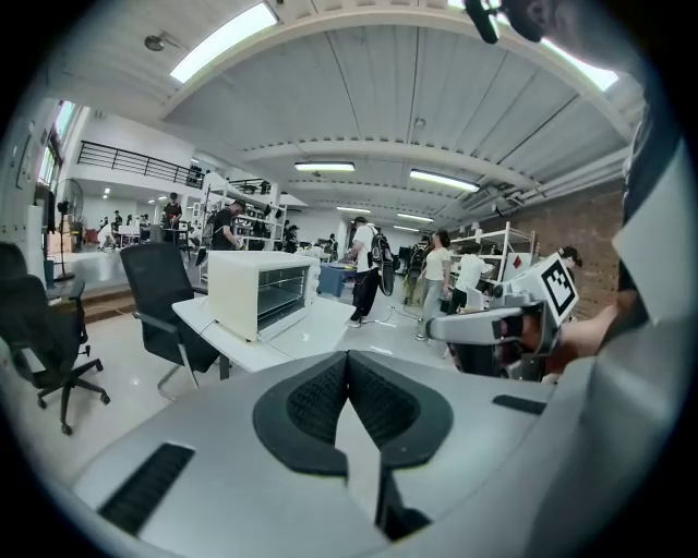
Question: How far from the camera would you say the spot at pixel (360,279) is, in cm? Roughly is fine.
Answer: Somewhere near 213 cm.

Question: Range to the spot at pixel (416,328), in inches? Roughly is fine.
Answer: That's 100 in.

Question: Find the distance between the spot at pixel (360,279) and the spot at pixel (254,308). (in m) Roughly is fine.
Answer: I'd say 1.74 m.

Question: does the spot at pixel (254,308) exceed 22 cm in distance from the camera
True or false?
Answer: true

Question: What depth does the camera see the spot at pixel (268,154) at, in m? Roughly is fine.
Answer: Roughly 2.62 m from the viewpoint.

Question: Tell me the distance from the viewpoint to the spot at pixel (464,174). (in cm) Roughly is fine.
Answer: Looks like 245 cm.

